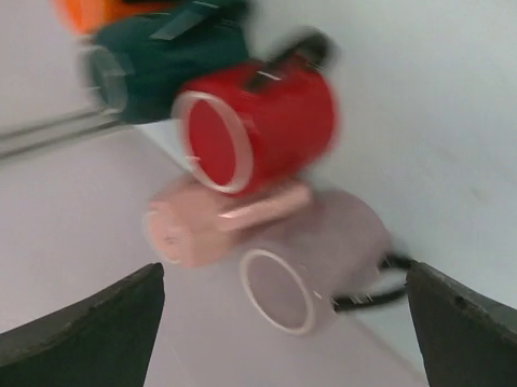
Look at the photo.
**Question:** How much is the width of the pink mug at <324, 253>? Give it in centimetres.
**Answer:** 11.5

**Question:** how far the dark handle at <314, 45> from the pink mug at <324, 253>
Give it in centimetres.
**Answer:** 14.6

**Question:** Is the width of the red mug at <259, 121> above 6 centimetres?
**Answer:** Yes.

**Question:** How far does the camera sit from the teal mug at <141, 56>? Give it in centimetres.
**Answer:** 29.3

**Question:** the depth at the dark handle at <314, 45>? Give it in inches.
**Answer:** 11.6

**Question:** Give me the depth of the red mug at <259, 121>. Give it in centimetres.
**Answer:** 26.0

